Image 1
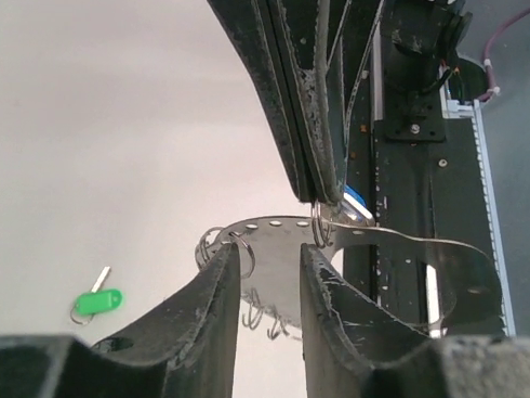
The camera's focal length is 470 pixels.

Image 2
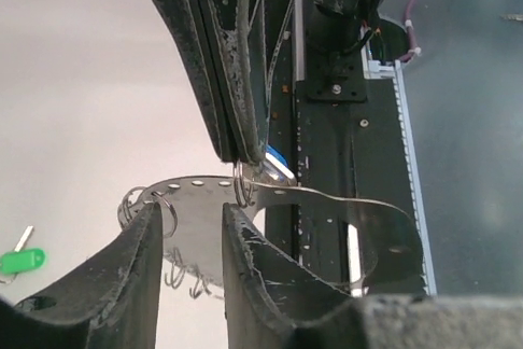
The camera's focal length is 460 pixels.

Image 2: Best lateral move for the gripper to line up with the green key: left.
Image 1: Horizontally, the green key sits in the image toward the left.
